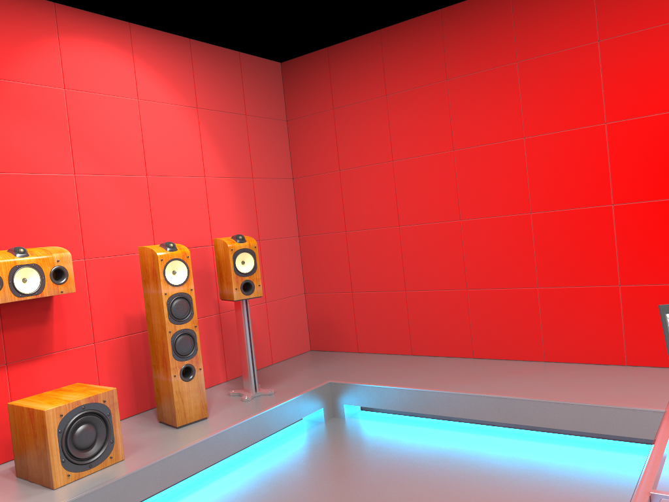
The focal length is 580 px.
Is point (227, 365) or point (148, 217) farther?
point (227, 365)

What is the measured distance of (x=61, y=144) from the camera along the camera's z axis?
3.34m

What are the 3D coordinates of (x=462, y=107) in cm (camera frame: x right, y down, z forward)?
(90, -101, 406)

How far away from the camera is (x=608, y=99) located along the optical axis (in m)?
3.52

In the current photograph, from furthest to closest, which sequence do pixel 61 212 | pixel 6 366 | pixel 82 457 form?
pixel 61 212 → pixel 6 366 → pixel 82 457

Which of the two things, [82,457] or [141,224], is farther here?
[141,224]

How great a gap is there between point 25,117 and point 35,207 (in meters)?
0.49

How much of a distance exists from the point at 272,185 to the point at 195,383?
197cm

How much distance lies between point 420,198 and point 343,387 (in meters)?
1.49

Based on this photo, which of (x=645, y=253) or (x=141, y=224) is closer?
(x=645, y=253)

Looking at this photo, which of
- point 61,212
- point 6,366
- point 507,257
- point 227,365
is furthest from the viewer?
point 227,365

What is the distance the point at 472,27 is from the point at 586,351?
2297mm

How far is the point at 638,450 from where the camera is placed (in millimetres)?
2941

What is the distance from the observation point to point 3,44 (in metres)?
3.11

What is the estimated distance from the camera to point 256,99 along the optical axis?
4695mm

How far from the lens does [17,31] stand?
10.4ft

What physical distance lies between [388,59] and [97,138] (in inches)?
85.5

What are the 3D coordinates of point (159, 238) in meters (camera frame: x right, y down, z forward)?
(-1.16, -0.08, 3.85)

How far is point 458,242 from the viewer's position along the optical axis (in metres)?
4.17

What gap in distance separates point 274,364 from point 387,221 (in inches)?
57.2

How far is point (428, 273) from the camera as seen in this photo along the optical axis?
4.33 meters

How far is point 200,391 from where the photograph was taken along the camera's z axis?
3.36 metres

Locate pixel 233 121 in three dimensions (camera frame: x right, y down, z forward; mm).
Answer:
(-779, -1001, 4472)
